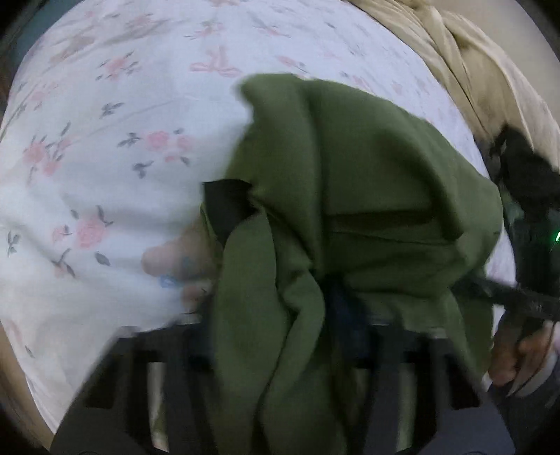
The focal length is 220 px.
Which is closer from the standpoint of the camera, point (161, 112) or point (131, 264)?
point (131, 264)

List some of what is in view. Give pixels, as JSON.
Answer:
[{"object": "small lit green lamp", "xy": [558, 238]}, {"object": "green pants", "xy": [368, 175]}]

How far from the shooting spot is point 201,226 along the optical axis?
0.110 m

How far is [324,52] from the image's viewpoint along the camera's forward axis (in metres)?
0.207

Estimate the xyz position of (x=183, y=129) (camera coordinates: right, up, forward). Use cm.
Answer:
(-6.1, 6.1, 11.7)

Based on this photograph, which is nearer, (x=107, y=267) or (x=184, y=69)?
(x=107, y=267)

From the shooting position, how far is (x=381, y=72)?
246 millimetres

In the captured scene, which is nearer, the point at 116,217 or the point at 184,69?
the point at 116,217

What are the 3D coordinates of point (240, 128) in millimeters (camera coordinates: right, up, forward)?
(-26, 64, 132)

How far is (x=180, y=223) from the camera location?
0.344 ft

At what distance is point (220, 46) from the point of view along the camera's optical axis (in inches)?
6.01

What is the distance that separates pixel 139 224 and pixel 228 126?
8.3cm

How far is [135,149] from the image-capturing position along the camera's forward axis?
10.2cm

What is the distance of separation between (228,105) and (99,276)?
0.136 metres

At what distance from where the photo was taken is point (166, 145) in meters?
0.110

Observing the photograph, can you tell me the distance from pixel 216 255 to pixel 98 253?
6.6cm

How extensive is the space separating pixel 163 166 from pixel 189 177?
0.058 ft

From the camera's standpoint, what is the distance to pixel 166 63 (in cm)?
12.7
